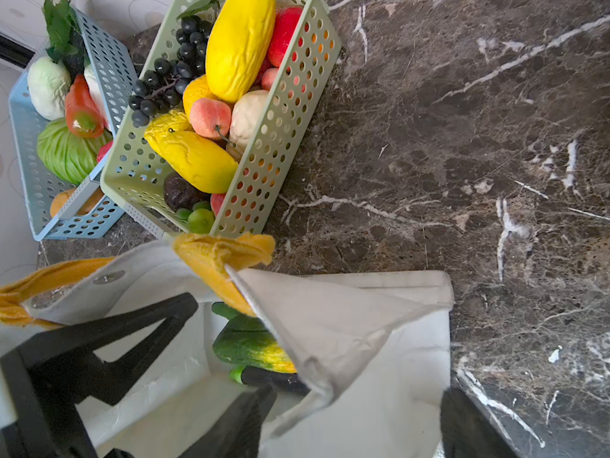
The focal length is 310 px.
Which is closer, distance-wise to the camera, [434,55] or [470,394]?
[470,394]

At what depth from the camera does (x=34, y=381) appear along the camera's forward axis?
0.171 m

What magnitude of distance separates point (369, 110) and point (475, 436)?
0.324m

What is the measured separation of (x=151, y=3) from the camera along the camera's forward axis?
55.7 cm

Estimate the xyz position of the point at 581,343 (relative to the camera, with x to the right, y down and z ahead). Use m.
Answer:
(0.222, 0.086, 0.214)

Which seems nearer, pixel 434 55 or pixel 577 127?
pixel 577 127

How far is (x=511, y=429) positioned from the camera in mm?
232

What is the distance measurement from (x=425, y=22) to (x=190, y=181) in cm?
29.9

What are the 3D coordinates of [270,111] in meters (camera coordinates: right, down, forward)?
(-0.032, -0.112, 0.322)

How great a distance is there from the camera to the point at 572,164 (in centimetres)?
23.0

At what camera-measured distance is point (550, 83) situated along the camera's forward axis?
9.70 inches

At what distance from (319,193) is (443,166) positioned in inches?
5.57

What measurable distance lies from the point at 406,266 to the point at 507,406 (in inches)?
5.55

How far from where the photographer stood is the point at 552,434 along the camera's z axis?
0.217 meters

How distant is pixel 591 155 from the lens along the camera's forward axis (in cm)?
22.4

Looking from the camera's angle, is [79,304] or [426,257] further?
[426,257]

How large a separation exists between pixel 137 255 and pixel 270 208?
218 mm

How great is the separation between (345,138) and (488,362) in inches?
10.18

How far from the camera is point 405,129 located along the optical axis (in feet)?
1.032

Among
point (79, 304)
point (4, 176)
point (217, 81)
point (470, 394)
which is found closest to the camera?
point (79, 304)

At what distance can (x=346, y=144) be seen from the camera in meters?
0.350

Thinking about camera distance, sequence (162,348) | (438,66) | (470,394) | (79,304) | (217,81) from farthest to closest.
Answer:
1. (217,81)
2. (438,66)
3. (470,394)
4. (162,348)
5. (79,304)

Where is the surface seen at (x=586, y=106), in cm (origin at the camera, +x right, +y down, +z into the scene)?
(24.2, -9.9, 23.0)
